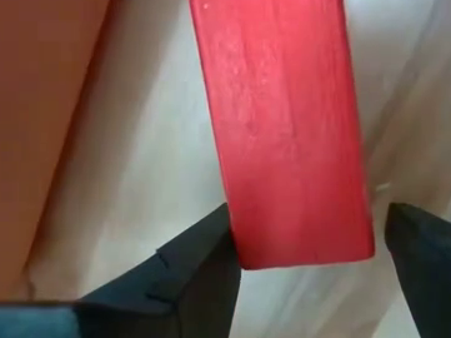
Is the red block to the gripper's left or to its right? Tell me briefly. Left.
